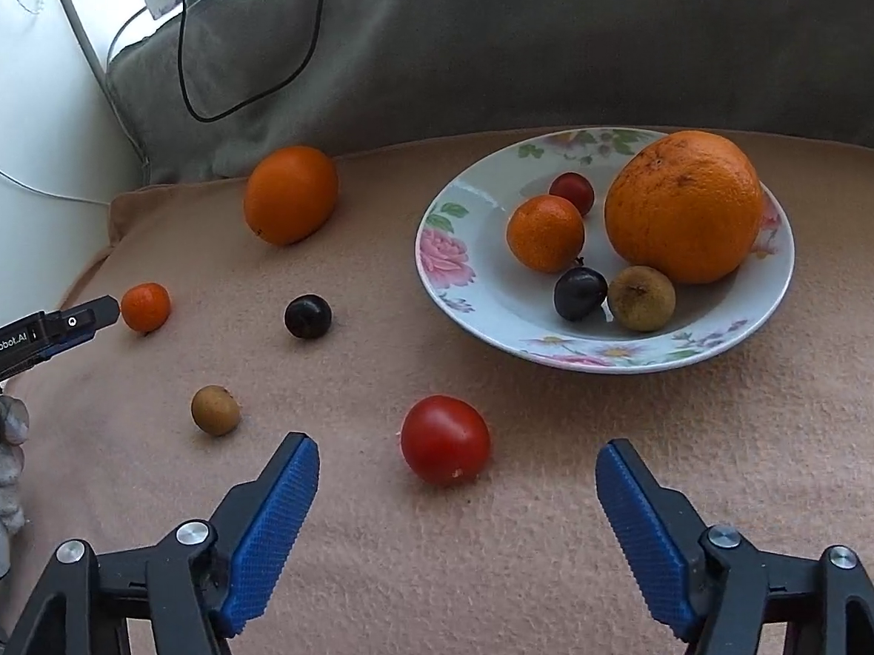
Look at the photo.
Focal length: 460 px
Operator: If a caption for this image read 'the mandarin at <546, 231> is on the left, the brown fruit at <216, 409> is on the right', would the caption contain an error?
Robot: Yes
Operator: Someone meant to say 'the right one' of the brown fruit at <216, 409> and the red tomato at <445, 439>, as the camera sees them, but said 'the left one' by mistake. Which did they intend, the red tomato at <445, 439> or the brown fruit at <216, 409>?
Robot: The red tomato
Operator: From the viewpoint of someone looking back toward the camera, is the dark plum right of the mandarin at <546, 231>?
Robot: Yes
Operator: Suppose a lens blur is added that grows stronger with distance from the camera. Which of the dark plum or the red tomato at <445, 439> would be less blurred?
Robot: The red tomato
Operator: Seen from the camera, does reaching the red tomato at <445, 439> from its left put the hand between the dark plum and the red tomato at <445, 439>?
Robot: Yes
